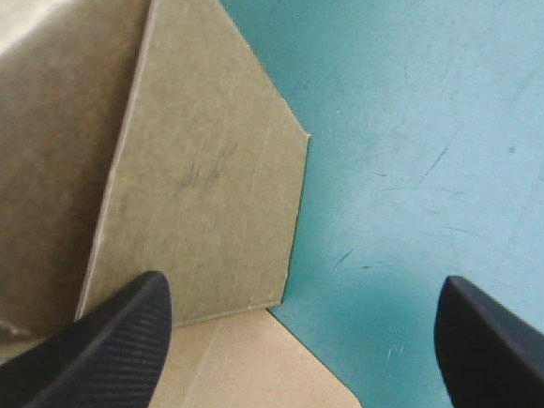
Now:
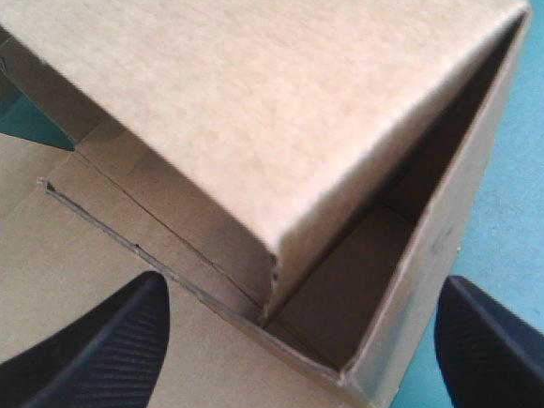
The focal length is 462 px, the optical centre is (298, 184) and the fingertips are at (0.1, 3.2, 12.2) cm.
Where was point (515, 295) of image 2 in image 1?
[364, 166]
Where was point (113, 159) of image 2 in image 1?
out of view
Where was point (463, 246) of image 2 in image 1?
[314, 132]
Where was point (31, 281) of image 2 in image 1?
out of view
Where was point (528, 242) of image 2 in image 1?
[369, 114]
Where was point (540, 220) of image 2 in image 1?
[378, 91]
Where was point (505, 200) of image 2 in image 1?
[345, 79]
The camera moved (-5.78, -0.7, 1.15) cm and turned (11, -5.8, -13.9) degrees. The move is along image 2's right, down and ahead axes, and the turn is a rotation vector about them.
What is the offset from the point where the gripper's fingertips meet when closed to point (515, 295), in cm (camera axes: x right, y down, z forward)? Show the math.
Same point in image 1: (364, 166)
Lens distortion: small
Corrected for the turn = (364, 166) rotated by (-11, 5.8, 13.9) degrees = (405, 278)
Parallax in x = 405 − 515 = -110 px
Pixels from centre = 405 − 298 = 107 px
Depth = (focal length × move right − pixels from centre × move ahead) ÷ parallax = (462 × (-5.78) − 107 × 1.15) ÷ (-110) = (-2670.36 − 123.05) ÷ (-110) = -2793.41 ÷ (-110) = 25.4 cm
Right of the camera = (x − centre x) × depth ÷ focal length = (515 − 298) × 25.4 ÷ 462 = 11.9 cm
Down from the camera = (y − centre y) × depth ÷ focal length = (295 − 184) × 25.4 ÷ 462 = 6.1 cm
Offset = (right, down, depth) − fingertips = (11.9, 6.1, 25.4) − (0.1, 3.2, 12.2) = (11.8, 2.9, 13.2) cm
Between the fingers? no
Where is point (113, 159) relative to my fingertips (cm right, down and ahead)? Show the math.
Same point in image 1: out of view, so can't triangulate
Estimated depth ≈ 34.7 cm
Right of the camera = (x − centre x) × depth ÷ focal length = (113 − 298) × 34.7 ÷ 462 = -13.9 cm
Down from the camera = (y − centre y) × depth ÷ focal length = (159 − 184) × 34.7 ÷ 462 = -1.9 cm
Offset = (right, down, depth) − fingertips = (-13.9, -1.9, 34.7) − (0.1, 3.2, 12.2) = (-14.0, -5.1, 22.5) cm
Between the fingers? no
